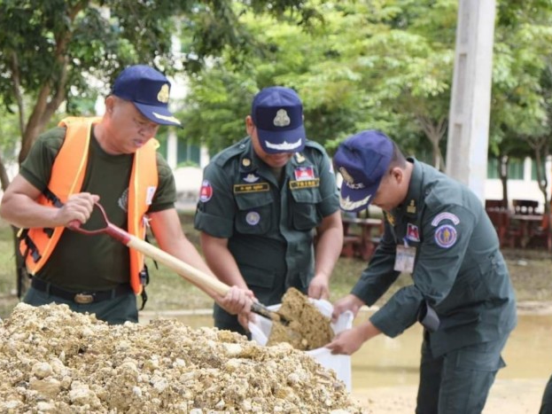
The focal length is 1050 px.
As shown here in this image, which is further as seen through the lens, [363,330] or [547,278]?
[547,278]

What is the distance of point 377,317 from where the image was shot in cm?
423

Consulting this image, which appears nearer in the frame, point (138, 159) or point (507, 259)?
point (138, 159)

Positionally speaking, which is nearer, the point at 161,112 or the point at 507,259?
the point at 161,112

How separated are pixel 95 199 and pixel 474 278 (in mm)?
1588

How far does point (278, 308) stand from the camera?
455cm

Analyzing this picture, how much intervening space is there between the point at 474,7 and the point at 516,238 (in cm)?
1494

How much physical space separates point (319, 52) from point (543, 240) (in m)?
6.82

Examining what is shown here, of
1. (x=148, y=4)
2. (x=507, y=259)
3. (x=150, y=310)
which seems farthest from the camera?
(x=507, y=259)

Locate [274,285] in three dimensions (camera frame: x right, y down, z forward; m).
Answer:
(-0.01, 0.39, 5.12)

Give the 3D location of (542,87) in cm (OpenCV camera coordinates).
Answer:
(558, -250, 2186)

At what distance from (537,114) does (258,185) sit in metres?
14.6

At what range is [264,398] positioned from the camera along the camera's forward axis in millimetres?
2506

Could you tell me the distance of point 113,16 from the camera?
984cm

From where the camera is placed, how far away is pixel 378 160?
13.1ft

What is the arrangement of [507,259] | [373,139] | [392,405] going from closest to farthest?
[373,139] < [392,405] < [507,259]

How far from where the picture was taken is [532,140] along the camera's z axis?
27.0 metres

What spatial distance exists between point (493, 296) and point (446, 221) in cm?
51

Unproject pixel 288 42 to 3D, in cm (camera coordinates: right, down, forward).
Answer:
(24, -320, 2045)

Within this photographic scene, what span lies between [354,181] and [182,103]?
21253 mm

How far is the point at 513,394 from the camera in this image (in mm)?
8259

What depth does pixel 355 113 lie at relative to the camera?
70.9 feet

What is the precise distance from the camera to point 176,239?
4.62 metres
